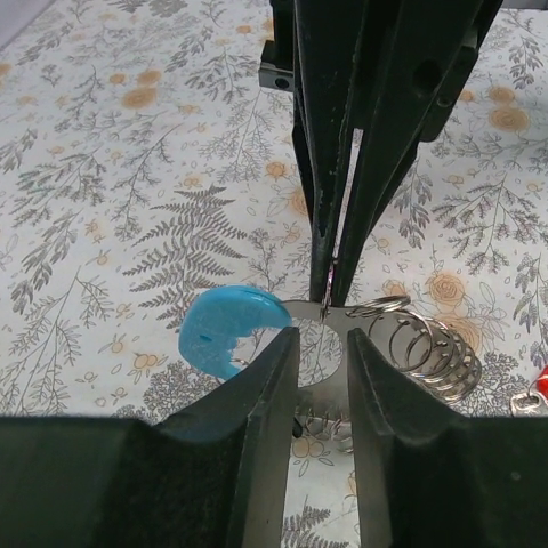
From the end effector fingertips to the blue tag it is 0.040 metres.
